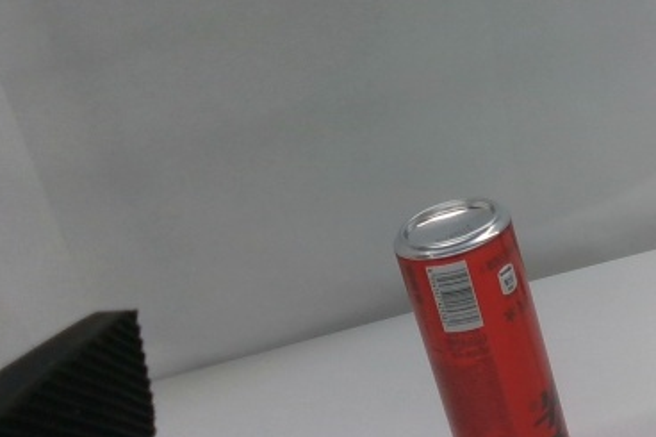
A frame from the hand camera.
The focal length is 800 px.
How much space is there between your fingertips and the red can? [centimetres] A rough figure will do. 23 cm.
